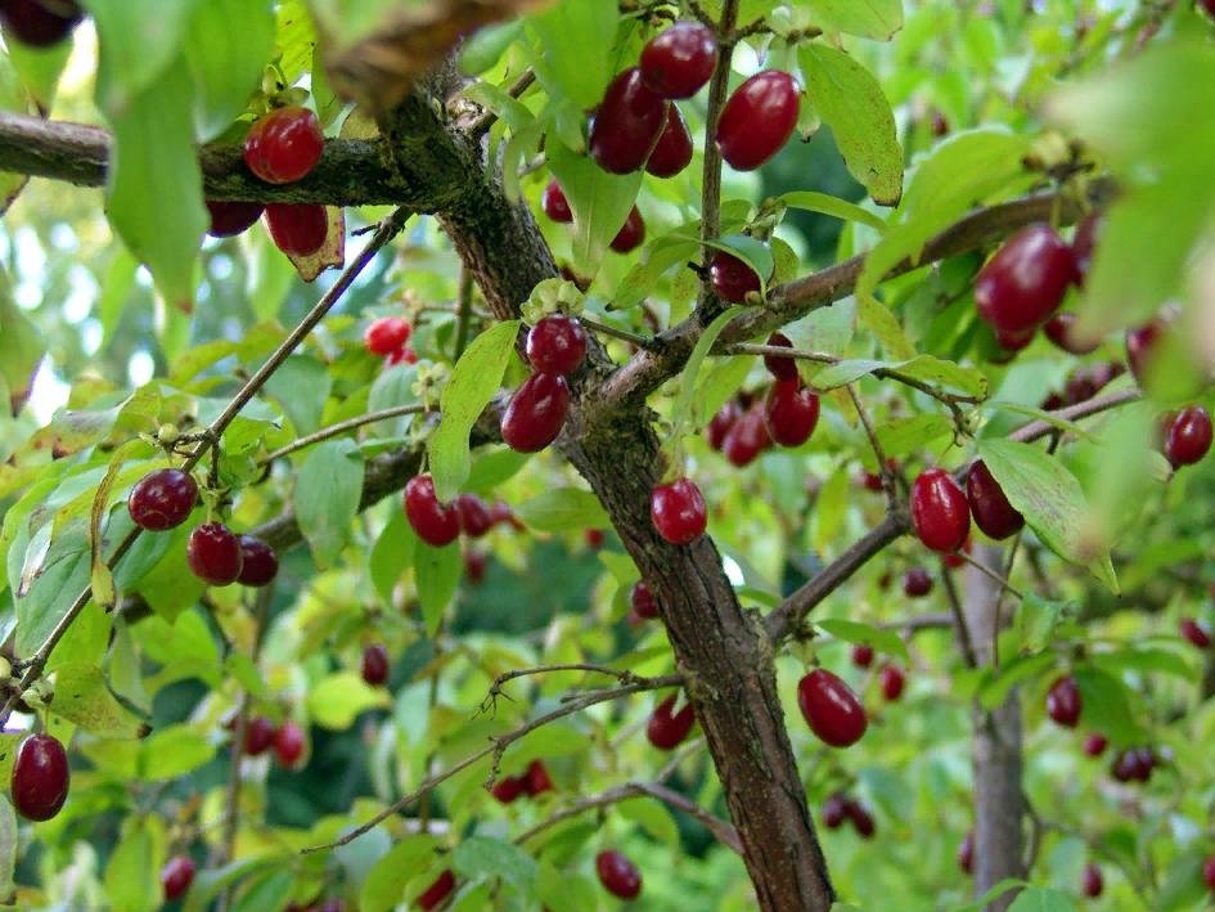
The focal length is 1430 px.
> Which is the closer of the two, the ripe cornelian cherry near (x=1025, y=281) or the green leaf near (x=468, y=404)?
the ripe cornelian cherry
